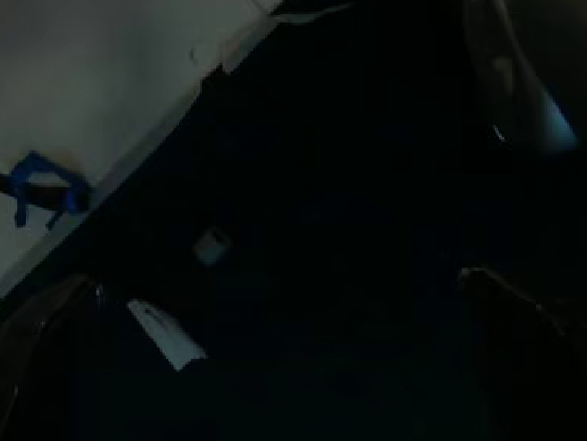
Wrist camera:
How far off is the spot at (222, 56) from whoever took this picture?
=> about 53.2 centimeters
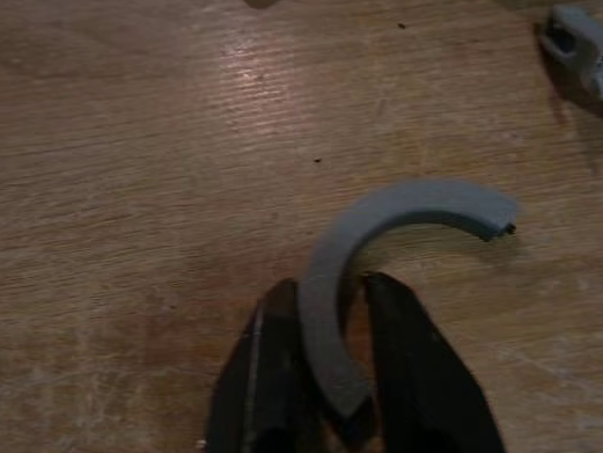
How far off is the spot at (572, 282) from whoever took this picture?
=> about 10.7 centimeters
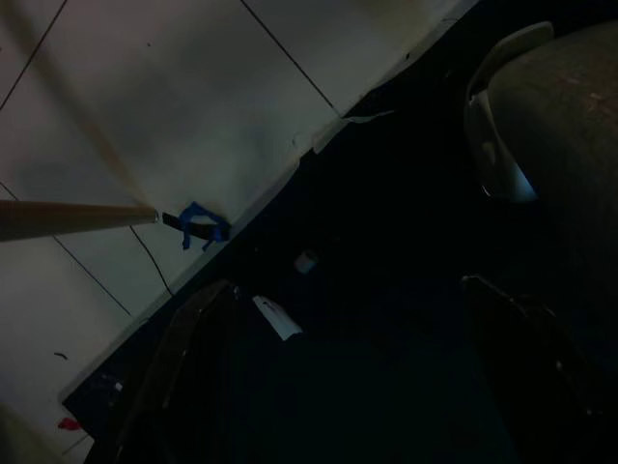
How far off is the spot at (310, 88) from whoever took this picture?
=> about 52.4 centimeters
